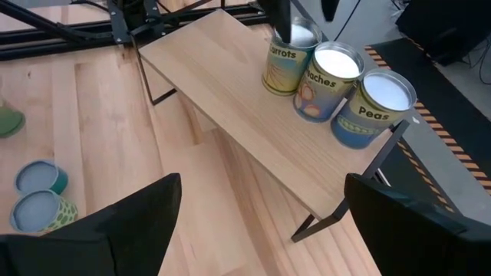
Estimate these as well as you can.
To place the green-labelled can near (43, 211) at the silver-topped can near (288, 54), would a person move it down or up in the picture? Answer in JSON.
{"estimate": "up"}
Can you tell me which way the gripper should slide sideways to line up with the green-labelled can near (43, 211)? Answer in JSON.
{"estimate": "left"}
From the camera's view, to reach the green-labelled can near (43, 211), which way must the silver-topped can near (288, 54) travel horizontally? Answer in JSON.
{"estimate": "left"}
